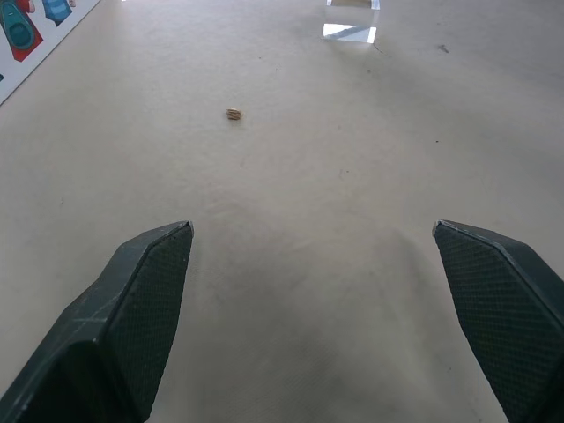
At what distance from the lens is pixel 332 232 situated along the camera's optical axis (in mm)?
119

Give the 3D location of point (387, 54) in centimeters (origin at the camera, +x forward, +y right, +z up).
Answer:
(18.1, 5.6, 8.3)

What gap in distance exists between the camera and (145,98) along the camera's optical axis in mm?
160

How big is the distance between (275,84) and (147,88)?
0.061 m

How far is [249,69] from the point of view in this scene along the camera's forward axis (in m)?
0.173

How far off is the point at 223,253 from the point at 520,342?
8.2 centimetres

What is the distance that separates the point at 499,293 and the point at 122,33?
21.6 cm

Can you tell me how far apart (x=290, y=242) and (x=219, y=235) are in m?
0.024

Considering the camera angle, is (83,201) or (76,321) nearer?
(76,321)

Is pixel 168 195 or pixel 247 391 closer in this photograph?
pixel 247 391

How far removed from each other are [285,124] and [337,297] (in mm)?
79

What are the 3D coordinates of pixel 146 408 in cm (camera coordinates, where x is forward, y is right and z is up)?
(6.7, -2.6, -3.9)

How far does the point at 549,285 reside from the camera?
0.062m

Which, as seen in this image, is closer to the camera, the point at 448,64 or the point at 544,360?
the point at 544,360

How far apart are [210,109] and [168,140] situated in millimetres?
25

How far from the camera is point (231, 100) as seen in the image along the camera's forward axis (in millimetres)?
159

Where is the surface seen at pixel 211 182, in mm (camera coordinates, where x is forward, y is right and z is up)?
(131, -26, 11)

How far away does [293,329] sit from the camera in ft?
0.330

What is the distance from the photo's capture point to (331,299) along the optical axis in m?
0.106

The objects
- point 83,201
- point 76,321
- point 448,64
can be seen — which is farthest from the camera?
point 448,64

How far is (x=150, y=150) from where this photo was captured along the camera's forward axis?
14.0 centimetres

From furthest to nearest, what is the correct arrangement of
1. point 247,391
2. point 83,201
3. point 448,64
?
point 448,64
point 83,201
point 247,391

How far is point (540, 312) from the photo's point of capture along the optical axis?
6.0 cm
